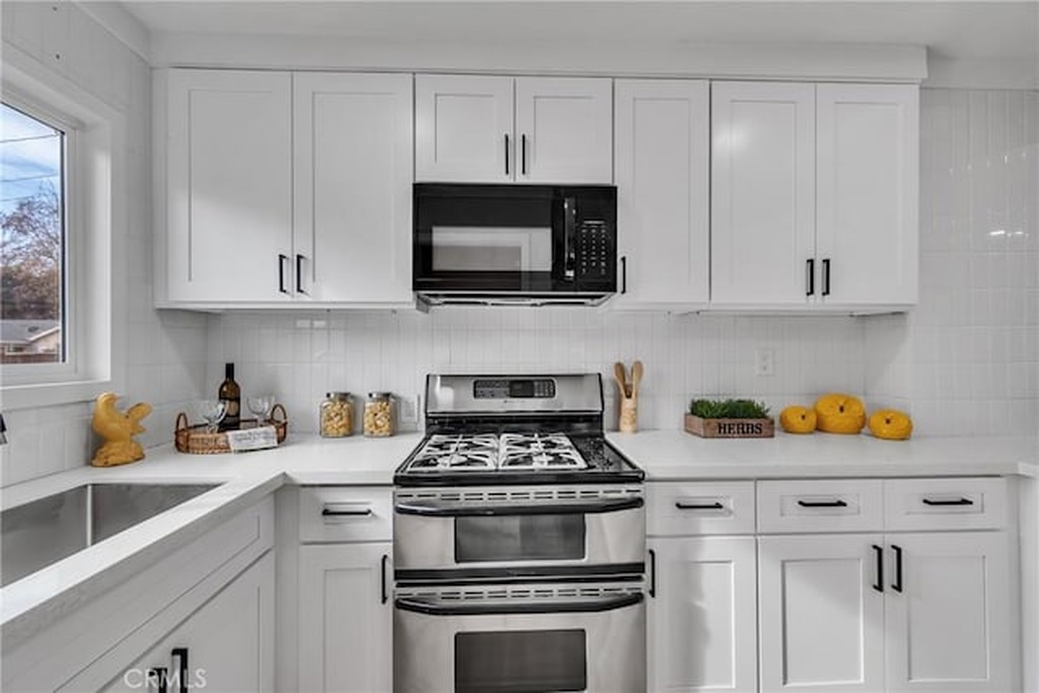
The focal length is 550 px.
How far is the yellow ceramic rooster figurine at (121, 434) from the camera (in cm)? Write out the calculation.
Endpoints: (111, 392), (111, 467)
Physical size: about 22.4 cm
Size in pixels = 467 - 392 = 75 px
Depth = focal length * physical size / size in pixels = 550 * 22.4 / 75 = 164.3 cm
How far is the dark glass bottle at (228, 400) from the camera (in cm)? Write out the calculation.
Endpoints: (229, 362), (229, 430)
Physical size: about 26.7 cm
Size in pixels = 430 - 362 = 68 px
Depth = focal length * physical size / size in pixels = 550 * 26.7 / 68 = 216.0 cm
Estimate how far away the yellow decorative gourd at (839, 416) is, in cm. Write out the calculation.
Endpoints: (814, 413), (866, 413)
Physical size: about 20.8 cm
Size in pixels = 866 - 814 = 52 px
Depth = focal length * physical size / size in pixels = 550 * 20.8 / 52 = 220.0 cm
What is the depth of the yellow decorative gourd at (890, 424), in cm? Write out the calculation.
Endpoints: (867, 424), (913, 424)
Physical size: about 17.3 cm
Size in pixels = 913 - 867 = 46 px
Depth = focal length * physical size / size in pixels = 550 * 17.3 / 46 = 206.8 cm
